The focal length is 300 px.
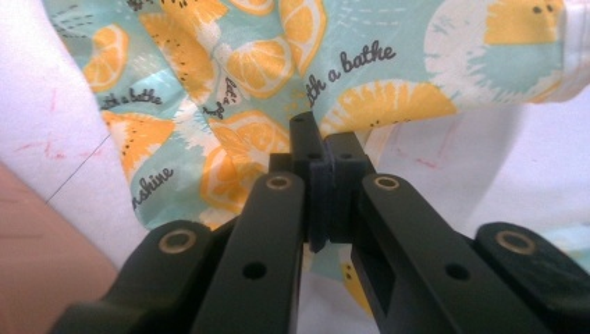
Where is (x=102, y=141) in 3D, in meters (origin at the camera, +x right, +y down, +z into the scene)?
(-0.083, -0.011, 0.129)

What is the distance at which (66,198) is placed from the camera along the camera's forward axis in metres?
0.124

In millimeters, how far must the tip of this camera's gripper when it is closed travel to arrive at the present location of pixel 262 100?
29

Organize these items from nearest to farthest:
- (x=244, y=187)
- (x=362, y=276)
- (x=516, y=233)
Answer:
(x=516, y=233) < (x=362, y=276) < (x=244, y=187)

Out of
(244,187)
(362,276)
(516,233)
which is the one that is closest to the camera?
(516,233)

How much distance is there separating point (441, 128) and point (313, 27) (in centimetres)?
7.3

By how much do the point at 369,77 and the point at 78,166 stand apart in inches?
4.81

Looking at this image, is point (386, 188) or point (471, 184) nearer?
point (386, 188)

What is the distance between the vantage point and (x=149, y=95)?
119 mm

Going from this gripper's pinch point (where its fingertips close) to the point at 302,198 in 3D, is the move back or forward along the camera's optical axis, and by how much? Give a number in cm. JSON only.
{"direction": "back", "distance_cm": 3.3}

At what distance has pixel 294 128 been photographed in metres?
0.104

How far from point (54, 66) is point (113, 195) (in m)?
0.066

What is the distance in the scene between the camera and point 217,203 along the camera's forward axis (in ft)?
0.368

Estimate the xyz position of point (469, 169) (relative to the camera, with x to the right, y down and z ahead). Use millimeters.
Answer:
(73, 1, 126)

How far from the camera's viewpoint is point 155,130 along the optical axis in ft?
0.376

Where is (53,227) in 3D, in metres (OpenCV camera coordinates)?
(-0.096, 0.024, 0.118)

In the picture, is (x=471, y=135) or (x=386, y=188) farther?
(x=471, y=135)

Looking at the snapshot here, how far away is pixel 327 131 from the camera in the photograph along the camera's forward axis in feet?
0.331

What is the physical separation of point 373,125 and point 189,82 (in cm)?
7.6

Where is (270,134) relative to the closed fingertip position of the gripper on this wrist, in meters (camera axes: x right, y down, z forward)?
(-0.014, -0.008, 0.012)

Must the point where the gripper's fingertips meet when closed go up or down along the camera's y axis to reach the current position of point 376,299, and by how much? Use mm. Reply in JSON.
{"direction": "down", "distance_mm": 37}

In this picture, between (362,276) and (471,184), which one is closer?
(362,276)

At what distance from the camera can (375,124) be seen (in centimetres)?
9.8

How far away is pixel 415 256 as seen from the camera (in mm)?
55

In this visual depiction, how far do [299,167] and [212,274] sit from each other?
0.038 metres

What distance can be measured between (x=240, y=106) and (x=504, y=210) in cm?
11.5

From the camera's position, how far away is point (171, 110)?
0.392 feet
